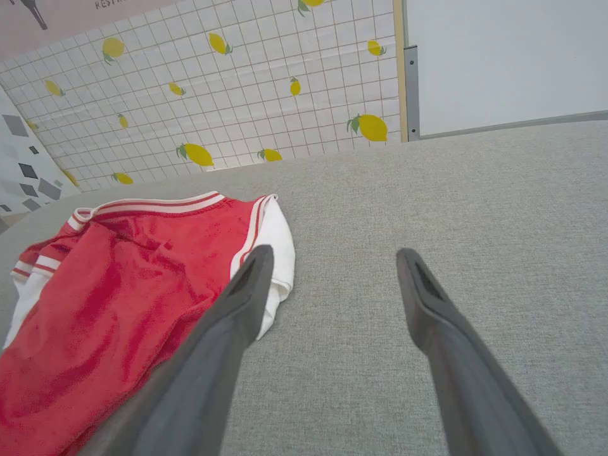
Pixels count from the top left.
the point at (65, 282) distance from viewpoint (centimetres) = 27.5
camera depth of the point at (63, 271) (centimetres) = 28.4
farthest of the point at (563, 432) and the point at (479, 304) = point at (479, 304)
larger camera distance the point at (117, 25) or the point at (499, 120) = point at (499, 120)
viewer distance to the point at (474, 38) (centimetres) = 87.5
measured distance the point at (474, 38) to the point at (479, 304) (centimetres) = 98.4
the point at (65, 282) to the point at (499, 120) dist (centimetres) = 119.7
